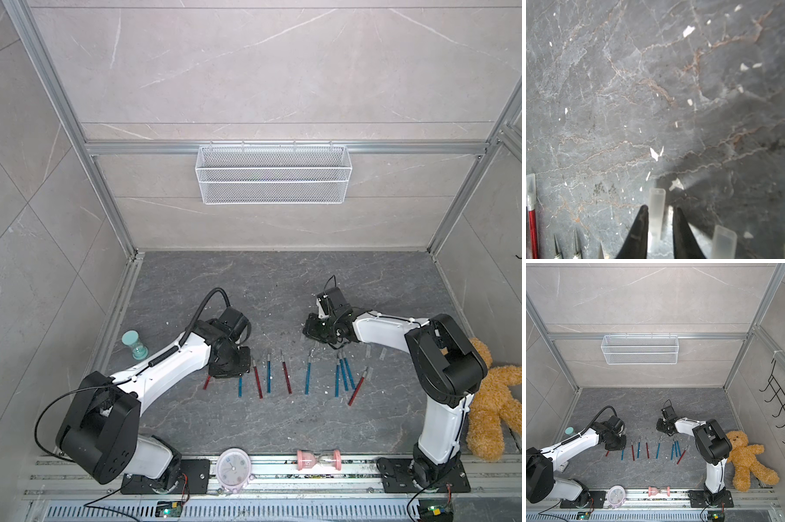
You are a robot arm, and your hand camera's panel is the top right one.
Q: How far forward of the tool tip is the protective cap at pixel (656, 201), along the tool axis in cm?
A: 1.1
Q: Could you tell me how far to the left or right the protective cap at pixel (656, 201) is from the fingers in cm?
A: 0.5 left
